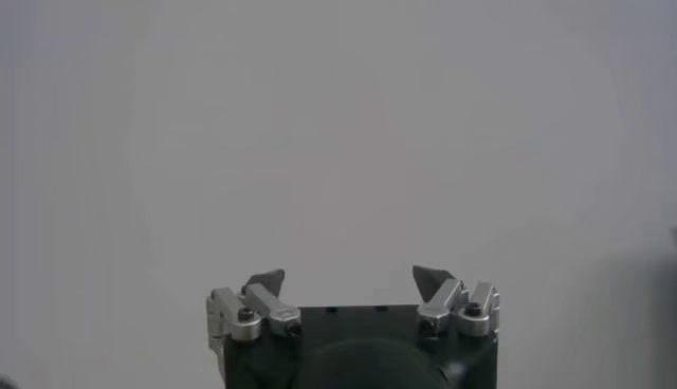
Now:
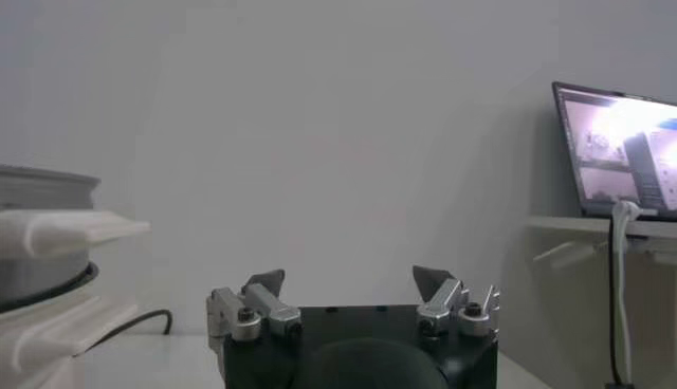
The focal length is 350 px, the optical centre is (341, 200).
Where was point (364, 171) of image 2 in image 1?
hidden
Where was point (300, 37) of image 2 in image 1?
[347, 164]
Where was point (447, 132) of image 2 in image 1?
[527, 284]
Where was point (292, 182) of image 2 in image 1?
hidden
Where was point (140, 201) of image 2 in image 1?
[142, 348]
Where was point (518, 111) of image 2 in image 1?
[624, 259]
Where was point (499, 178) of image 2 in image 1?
[601, 350]
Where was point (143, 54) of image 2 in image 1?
[172, 179]
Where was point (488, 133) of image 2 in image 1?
[582, 287]
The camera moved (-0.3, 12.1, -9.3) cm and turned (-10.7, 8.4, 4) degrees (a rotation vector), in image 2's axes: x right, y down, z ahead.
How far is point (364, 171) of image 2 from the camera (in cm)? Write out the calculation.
In image 1: hidden, so can't triangulate
Depth ≈ 56.6 cm
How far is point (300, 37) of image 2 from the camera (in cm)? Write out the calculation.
In image 1: (347, 164)
Lens distortion: small
Without the rotation = (347, 164) rotated by (10.7, -8.4, -4) degrees = (290, 97)
Disparity in y = 97 - 37 = 60 px
Pixels from centre = 97 - 200 = -103 px
Depth = (focal length × move down - pixels from centre × move ahead) / disparity = (350 × 12.1 - (-103) × (-9.3)) / 60 = (4235 - 957.9) / 60 = 3277.1 / 60 = 54.6 cm
